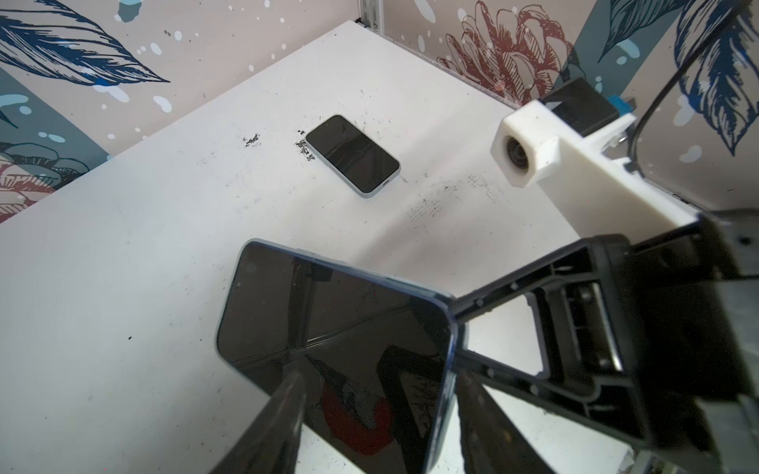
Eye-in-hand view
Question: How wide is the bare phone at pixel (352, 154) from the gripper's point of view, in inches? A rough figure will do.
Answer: around 3 in

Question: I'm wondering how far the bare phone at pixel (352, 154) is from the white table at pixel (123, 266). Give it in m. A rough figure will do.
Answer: around 0.33 m

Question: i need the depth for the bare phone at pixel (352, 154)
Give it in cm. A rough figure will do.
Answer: around 39 cm

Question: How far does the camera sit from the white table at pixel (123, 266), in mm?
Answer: around 340 mm

